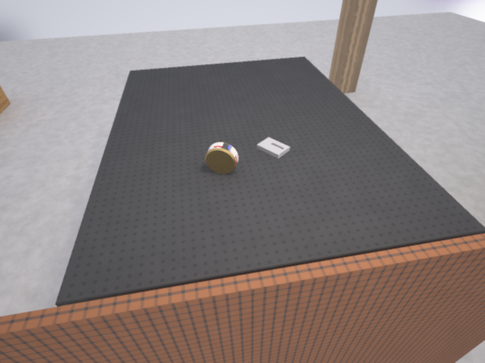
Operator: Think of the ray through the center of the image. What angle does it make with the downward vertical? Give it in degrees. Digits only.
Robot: 49
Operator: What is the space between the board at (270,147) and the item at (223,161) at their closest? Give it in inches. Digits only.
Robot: 4
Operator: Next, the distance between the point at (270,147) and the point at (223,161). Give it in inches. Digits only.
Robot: 7
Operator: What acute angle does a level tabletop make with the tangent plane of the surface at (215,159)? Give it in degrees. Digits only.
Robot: 90
